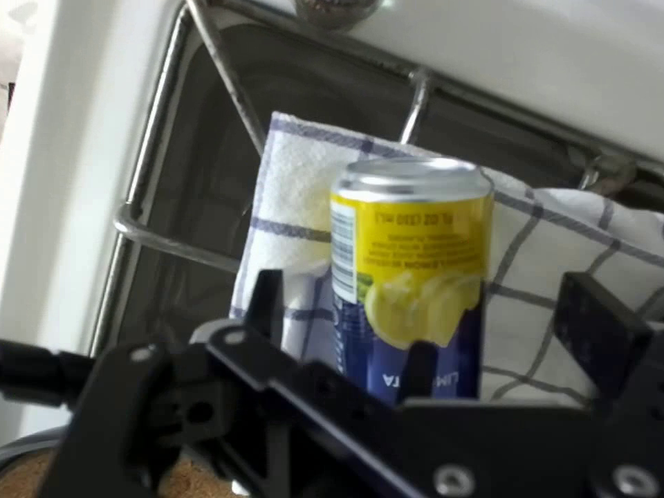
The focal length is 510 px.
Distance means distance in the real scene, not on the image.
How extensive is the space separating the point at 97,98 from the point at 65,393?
15.7cm

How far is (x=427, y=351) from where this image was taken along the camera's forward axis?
0.559 ft

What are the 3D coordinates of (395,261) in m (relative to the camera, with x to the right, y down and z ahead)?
(0.021, 0.004, 0.172)

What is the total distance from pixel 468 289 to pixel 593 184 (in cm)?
12.3

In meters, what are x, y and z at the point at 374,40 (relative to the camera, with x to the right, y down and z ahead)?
(0.019, -0.094, 0.230)

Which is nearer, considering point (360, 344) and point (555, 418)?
point (555, 418)

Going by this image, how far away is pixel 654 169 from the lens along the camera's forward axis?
249 mm

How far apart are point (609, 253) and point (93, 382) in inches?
8.37

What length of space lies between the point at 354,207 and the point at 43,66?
157 mm

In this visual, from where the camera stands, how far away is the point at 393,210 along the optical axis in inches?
6.69

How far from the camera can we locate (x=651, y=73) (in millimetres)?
240

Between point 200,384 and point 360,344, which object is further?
point 360,344

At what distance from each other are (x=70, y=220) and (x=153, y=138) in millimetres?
57

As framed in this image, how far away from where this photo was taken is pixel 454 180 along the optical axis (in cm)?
17.4

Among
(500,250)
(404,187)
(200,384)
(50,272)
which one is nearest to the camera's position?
(200,384)

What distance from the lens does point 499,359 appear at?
23.5cm

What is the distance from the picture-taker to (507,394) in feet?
0.80

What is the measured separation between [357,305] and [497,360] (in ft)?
0.30

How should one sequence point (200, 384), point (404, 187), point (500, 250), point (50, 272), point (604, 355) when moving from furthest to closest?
point (50, 272) → point (500, 250) → point (404, 187) → point (604, 355) → point (200, 384)

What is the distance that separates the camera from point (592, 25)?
0.763 feet

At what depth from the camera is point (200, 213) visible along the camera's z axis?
263 mm

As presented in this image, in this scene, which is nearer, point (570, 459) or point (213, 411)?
point (570, 459)

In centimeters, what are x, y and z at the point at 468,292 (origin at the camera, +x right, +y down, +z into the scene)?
(4.8, 1.5, 17.8)
